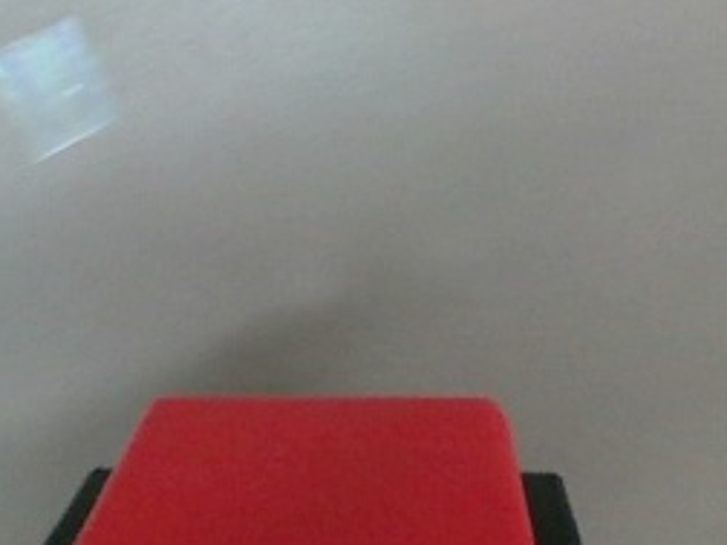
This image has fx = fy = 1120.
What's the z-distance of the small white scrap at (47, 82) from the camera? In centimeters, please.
29.2 centimeters.
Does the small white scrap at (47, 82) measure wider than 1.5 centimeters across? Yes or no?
Yes.
